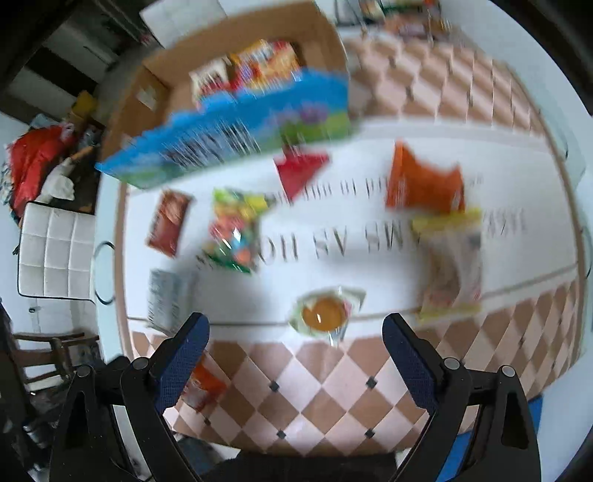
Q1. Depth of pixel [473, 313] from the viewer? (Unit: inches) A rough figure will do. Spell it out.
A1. Eight inches

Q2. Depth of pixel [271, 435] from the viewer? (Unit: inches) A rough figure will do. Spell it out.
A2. Ten inches

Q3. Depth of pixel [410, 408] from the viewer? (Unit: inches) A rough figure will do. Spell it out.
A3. Eight inches

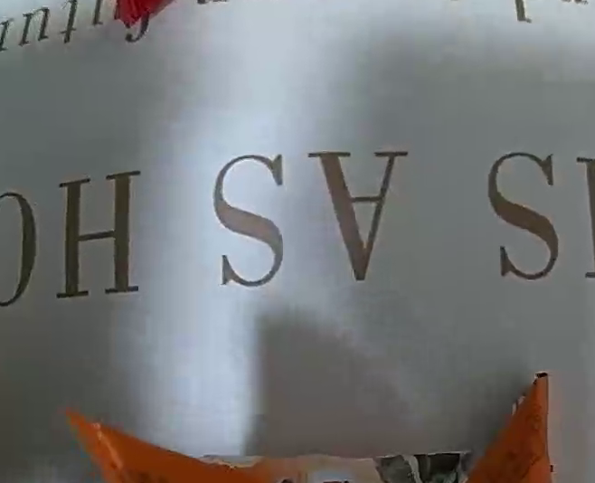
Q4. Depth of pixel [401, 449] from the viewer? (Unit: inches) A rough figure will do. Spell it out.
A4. Four inches

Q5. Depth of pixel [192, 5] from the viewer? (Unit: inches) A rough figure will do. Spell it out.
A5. Five inches

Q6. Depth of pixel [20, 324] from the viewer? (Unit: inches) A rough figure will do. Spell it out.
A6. Five inches

